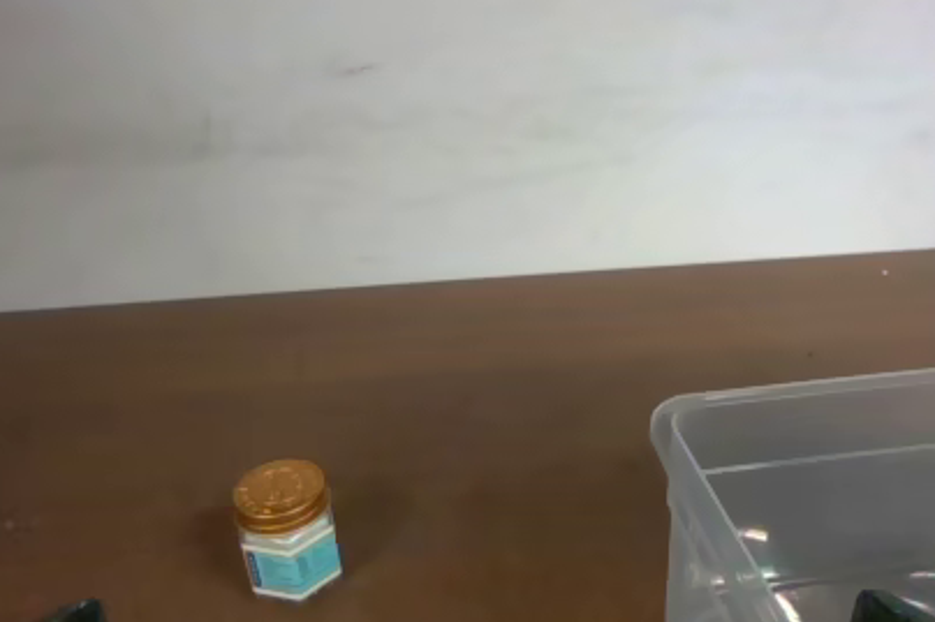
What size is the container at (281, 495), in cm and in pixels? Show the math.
Real size ≈ 6.0 cm
Opposite edges: (275, 461), (297, 600)
Size in pixels = √((297 - 275)² + (600 - 461)²) = 141 px
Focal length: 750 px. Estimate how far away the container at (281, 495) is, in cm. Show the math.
Distance = focal length × real size / size in pixels = 750 × 6.0 / 141 = 31.9 cm
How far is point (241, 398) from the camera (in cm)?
47.4
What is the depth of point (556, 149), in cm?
58.5
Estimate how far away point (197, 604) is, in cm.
32.5
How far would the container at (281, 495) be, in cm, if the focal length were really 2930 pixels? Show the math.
Distance = focal length × real size / size in pixels = 2930 × 6.0 / 141 = 124.7 cm
